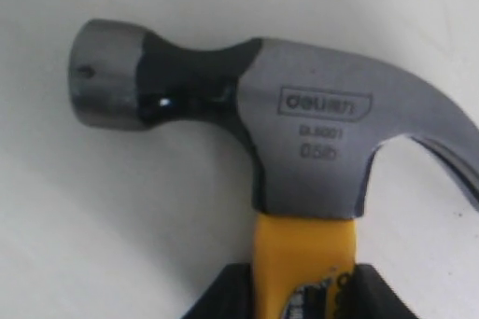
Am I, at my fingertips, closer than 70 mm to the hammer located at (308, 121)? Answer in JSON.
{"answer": true}
